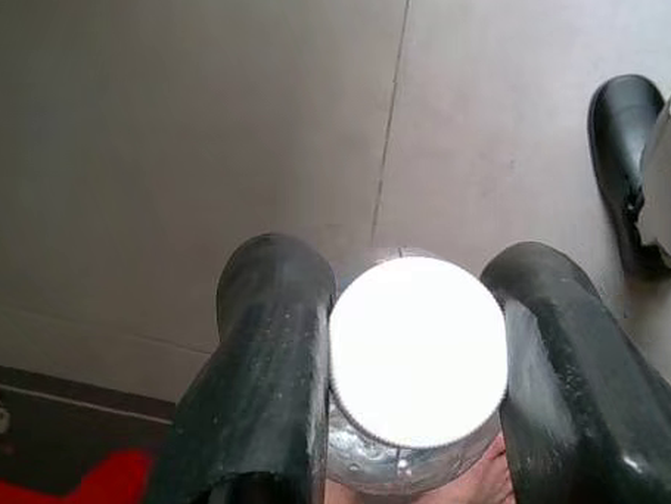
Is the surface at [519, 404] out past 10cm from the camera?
No

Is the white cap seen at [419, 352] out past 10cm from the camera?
No

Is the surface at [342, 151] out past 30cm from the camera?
Yes

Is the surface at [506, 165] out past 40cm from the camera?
Yes

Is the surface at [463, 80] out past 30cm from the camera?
Yes

